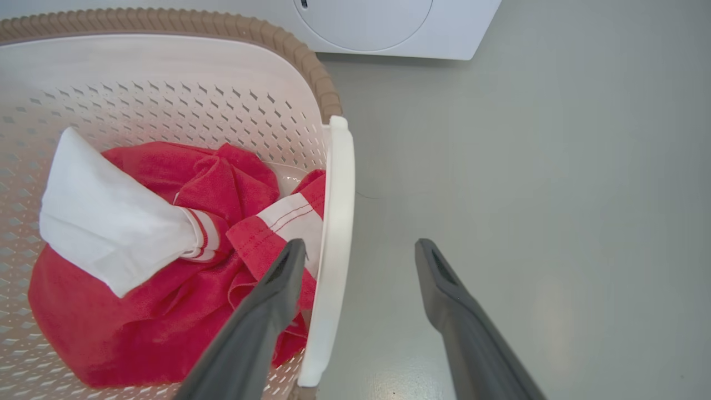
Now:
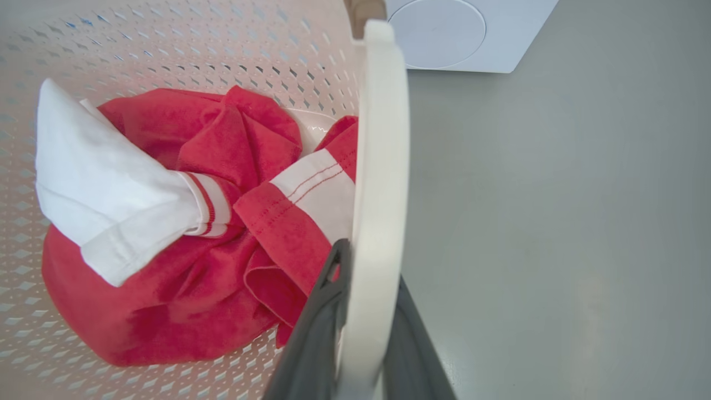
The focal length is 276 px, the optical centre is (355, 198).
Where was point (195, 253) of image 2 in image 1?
[185, 275]
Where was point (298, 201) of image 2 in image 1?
[277, 230]
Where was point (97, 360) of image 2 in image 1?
[72, 383]
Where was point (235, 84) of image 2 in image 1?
[225, 142]
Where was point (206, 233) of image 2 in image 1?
[199, 257]
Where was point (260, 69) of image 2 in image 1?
[247, 131]
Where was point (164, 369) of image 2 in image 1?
[140, 390]
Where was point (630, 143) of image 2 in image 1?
[521, 194]
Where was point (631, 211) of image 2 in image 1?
[527, 243]
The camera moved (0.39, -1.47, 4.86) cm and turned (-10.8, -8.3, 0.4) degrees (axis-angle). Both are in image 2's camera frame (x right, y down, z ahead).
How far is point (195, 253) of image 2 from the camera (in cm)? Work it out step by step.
Same point in image 1: (185, 275)
Lens distortion: small
Corrected for the turn = (185, 275) rotated by (10.8, 8.3, -0.4) degrees = (241, 219)
Shift in x = 241 - 195 = 46 px
Pixels from centre = 241 - 355 = -114 px
Depth = (focal length · move right - pixels from centre · move ahead) / shift = (276 · 0.39 - (-114) · 4.86) / 46 = (107.64 - (-554.04)) / 46 = 661.68 / 46 = 14.4 cm
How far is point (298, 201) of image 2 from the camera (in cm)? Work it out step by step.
Same point in image 1: (277, 230)
Lens distortion: small
Corrected for the turn = (277, 230) rotated by (10.8, 8.3, -0.4) degrees = (319, 178)
Shift in y = 178 - 201 = -23 px
Pixels from centre = 178 - 198 = -20 px
Depth = (focal length · move down - pixels from centre · move ahead) / shift = (276 · (-1.47) - (-20) · 4.86) / (-23) = (-405.72 - (-97.2)) / (-23) = -308.52 / (-23) = 13.4 cm
